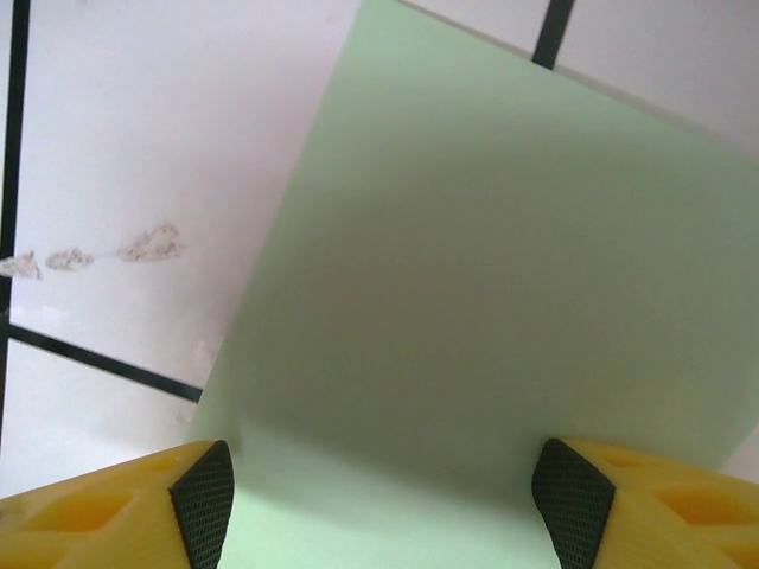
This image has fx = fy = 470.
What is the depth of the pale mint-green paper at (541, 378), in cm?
8.9
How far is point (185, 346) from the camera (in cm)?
10.0
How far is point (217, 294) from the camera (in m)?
0.10
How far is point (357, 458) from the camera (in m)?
0.10
